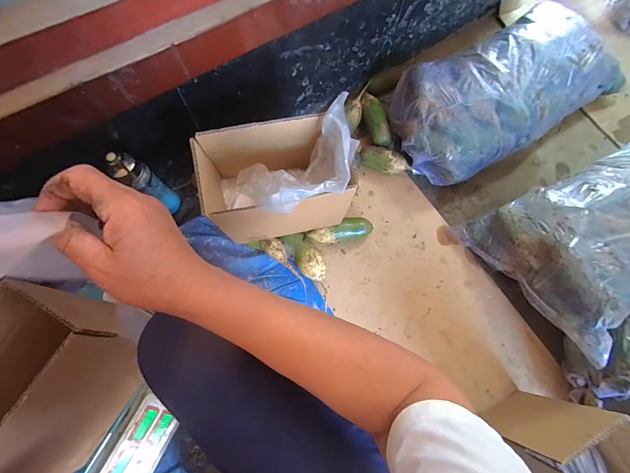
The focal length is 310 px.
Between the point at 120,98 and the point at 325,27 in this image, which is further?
the point at 325,27

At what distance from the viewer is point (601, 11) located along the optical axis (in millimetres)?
885

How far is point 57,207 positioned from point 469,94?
2.591 ft

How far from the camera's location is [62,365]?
0.408m

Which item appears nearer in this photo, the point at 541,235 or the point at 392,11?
the point at 541,235

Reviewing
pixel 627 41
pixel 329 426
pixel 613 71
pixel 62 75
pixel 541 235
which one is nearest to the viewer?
pixel 329 426

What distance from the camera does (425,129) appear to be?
71.7 cm

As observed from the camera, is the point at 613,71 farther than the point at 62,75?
Yes

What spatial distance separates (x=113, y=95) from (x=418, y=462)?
619 mm

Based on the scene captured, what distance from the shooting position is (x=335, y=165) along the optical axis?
0.544 meters

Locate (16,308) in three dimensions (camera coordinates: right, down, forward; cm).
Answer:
(-43.4, 10.4, 46.8)

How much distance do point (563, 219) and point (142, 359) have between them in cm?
73.6

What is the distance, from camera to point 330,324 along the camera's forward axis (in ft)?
0.840

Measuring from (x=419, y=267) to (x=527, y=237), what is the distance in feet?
0.803

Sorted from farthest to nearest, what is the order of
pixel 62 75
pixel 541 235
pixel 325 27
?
pixel 325 27 → pixel 541 235 → pixel 62 75

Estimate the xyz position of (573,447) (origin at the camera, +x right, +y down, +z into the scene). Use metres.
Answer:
(0.383, 0.312, 0.455)

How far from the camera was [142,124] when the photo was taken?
0.682 m

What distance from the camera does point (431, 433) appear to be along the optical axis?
213mm

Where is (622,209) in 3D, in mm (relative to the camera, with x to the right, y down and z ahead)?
(591, -52, 578)

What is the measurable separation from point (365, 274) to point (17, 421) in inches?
25.08

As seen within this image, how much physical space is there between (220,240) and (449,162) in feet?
1.924

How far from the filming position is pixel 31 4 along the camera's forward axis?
0.419 metres

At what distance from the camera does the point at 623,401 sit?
1.777 feet
